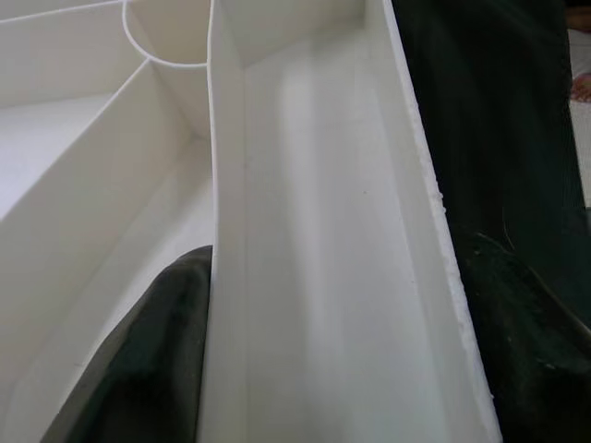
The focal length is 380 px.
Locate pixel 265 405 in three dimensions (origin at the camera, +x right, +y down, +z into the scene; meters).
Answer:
(-0.009, 0.048, 0.096)

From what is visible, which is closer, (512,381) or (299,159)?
(512,381)

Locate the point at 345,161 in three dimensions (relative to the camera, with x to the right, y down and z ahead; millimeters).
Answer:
(16, -21, 134)

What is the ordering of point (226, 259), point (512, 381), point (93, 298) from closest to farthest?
1. point (512, 381)
2. point (226, 259)
3. point (93, 298)

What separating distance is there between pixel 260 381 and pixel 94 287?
0.233 ft

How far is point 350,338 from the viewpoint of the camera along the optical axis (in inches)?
3.99

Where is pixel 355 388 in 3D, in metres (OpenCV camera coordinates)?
(0.014, 0.043, 0.095)

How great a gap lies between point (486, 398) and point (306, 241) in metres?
0.070

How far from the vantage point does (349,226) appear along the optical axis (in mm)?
119

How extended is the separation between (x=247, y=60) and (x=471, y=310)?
14.1 centimetres

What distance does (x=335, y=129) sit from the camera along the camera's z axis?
14.2cm

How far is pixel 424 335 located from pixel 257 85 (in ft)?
0.394

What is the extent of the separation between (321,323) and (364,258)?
0.023 metres

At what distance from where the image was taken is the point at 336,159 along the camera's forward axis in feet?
0.443

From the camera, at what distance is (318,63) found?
0.161 metres

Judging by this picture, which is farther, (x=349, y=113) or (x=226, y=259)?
(x=349, y=113)

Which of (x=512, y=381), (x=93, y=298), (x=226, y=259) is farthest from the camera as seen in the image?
(x=93, y=298)

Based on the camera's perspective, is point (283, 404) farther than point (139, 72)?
No

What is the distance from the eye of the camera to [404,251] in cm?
10.8

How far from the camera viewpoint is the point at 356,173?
0.129m

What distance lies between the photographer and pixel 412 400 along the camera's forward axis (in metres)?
0.090

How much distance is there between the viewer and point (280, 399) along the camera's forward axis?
9.7 cm

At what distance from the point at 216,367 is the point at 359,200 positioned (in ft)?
0.226
